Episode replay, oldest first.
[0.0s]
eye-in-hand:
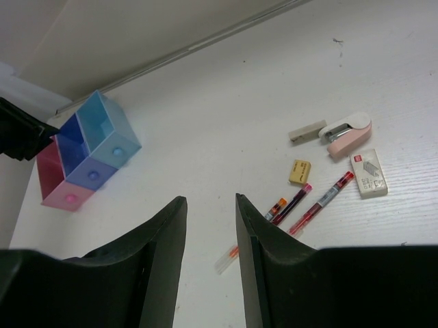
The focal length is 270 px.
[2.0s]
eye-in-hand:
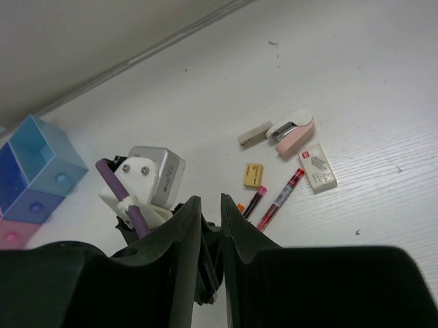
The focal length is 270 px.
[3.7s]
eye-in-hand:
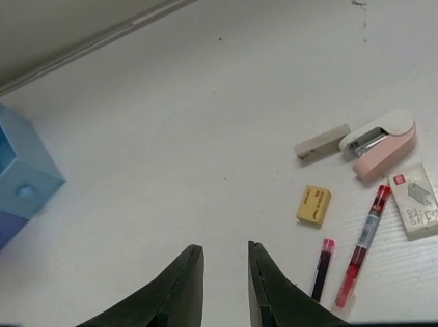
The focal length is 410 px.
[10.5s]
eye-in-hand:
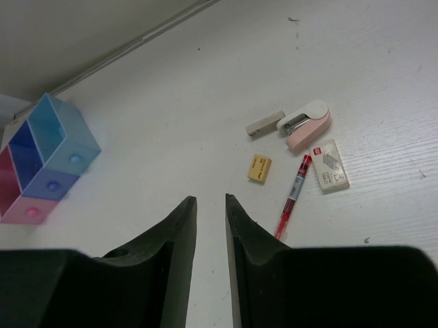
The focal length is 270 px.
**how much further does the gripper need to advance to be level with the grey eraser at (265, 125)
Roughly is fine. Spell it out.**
Nineteen centimetres

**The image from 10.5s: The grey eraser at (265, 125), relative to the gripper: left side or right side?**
Right

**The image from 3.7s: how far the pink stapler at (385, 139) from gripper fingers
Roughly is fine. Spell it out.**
Twenty-five centimetres

